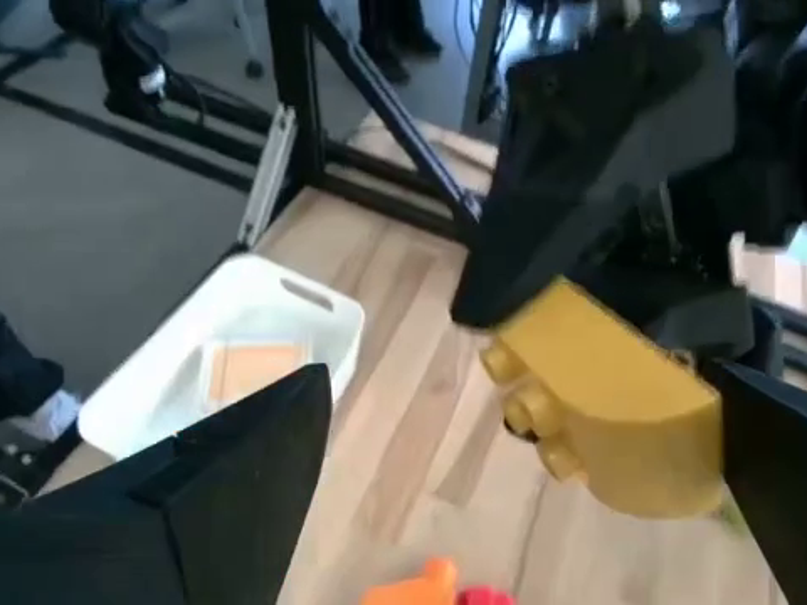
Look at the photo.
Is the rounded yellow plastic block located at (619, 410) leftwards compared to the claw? No.
